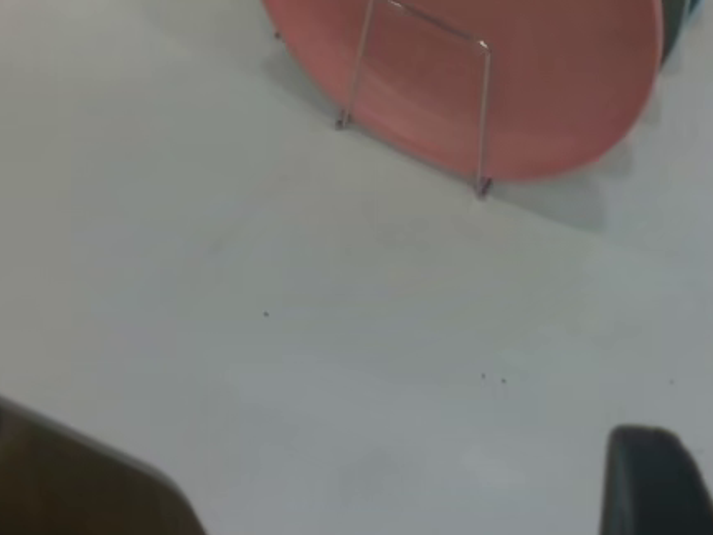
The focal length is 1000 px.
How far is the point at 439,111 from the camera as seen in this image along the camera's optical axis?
1.663ft

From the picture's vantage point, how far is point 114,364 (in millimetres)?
460

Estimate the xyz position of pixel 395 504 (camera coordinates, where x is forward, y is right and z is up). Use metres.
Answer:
(0.432, 0.017, -0.101)

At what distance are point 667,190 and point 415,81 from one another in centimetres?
14.2

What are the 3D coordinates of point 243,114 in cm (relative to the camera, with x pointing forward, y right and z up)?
(53.0, -6.0, 8.1)

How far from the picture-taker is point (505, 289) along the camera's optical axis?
19.02 inches

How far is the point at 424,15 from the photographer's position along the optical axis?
461 millimetres

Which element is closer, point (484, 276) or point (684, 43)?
point (484, 276)

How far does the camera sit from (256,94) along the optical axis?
21.11 inches

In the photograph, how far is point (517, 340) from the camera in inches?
18.51

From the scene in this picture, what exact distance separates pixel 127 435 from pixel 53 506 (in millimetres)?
1002

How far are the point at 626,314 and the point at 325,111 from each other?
18.7 centimetres

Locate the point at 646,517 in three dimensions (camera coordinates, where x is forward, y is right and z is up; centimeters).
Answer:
(10.1, 2.9, -2.5)

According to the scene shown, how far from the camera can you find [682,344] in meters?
0.472

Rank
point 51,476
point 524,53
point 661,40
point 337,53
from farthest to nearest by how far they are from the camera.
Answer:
point 51,476 > point 337,53 > point 524,53 > point 661,40

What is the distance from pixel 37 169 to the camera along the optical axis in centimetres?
51.0

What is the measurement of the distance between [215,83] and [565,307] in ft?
0.722

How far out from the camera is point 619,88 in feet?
1.389

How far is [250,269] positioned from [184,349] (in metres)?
0.050

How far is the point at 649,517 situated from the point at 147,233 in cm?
41.6

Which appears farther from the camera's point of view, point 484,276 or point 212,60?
point 212,60

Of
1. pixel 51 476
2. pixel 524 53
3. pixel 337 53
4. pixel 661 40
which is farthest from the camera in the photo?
pixel 51 476
